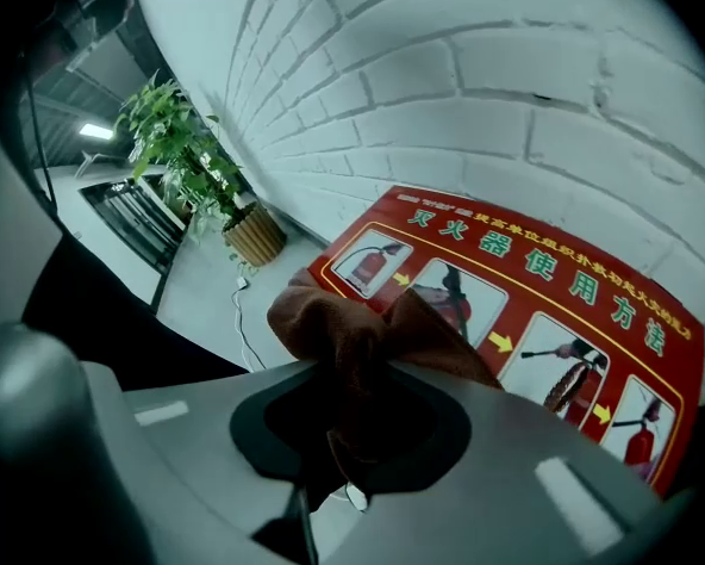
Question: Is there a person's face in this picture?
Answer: No, there isn't.

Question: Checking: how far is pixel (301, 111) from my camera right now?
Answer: 28.5 cm

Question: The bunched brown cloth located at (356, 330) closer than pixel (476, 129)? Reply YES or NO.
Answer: YES

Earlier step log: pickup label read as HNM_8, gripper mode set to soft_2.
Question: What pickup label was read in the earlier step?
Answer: The pickup label was read as HNM_8.

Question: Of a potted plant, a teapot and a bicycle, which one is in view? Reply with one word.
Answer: Plant

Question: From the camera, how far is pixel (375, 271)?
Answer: 14.6 cm

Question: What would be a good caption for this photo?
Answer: A gripper holds a bunched cloth near a white brick wall and a red sign.

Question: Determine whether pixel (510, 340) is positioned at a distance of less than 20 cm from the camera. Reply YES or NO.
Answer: YES

